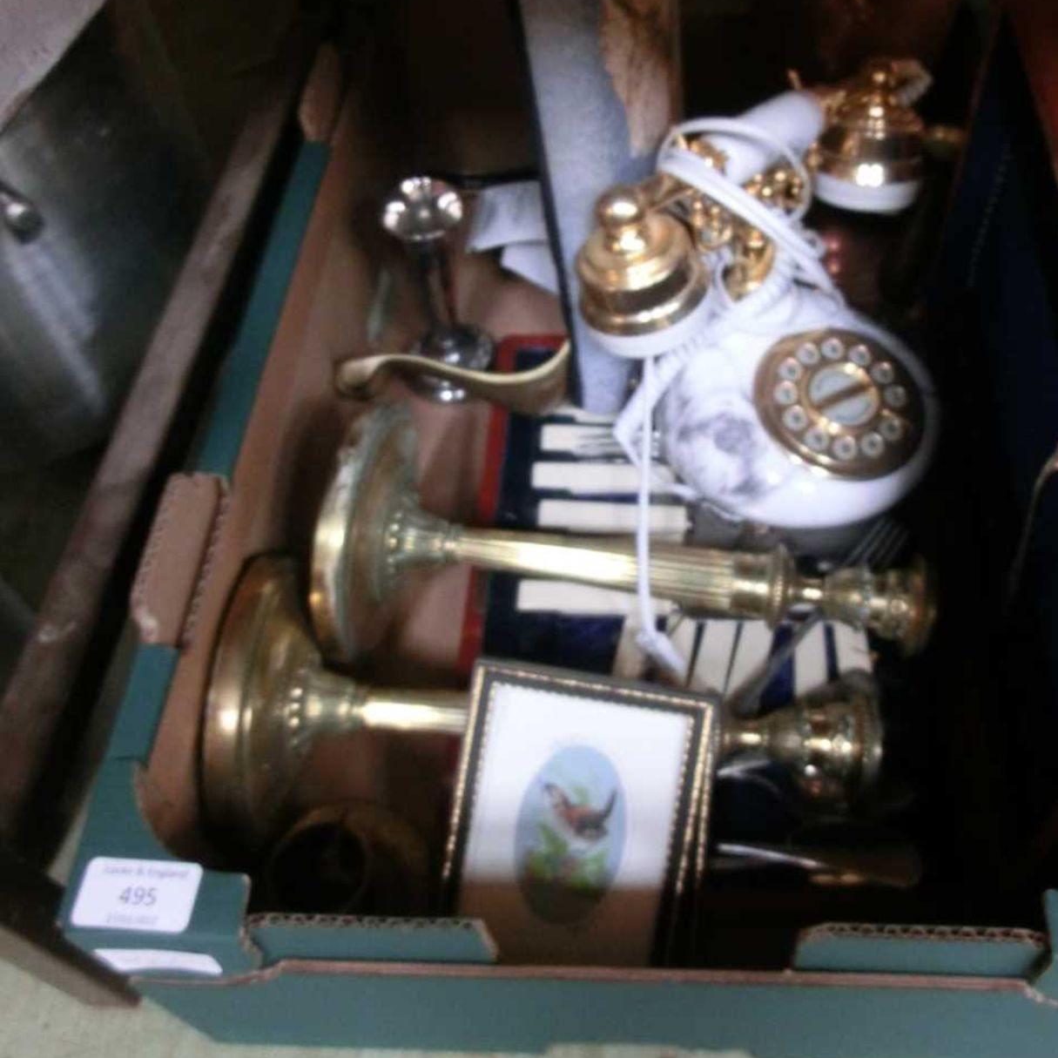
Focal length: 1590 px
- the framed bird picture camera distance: 574mm
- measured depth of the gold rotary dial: 602mm
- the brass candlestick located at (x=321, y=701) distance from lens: 590mm
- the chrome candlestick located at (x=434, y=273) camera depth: 730mm
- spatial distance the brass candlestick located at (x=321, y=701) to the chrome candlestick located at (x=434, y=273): 224mm
